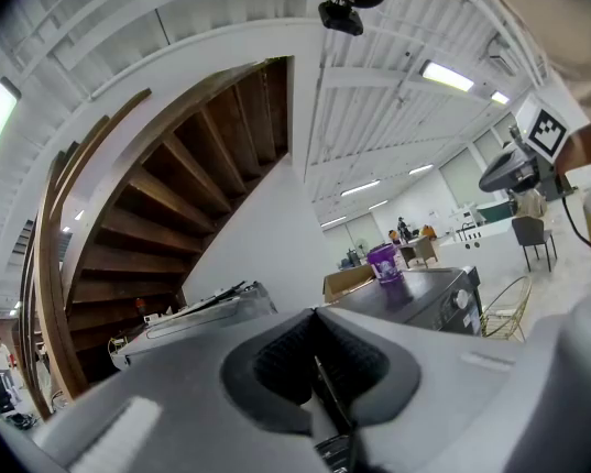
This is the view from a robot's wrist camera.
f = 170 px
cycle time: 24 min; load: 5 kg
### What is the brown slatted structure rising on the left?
A wooden staircase

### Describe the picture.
A wide-angle view past a gripper shows a large white room with wooden stairs, a purple container on a dark appliance, and desks and chairs in the background.

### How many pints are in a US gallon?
There are 8 pints in a US gallon.

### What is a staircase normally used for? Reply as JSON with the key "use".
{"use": "moving between floors"}

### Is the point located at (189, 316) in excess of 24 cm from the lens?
yes

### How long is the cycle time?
The cycle time is 24 minutes.

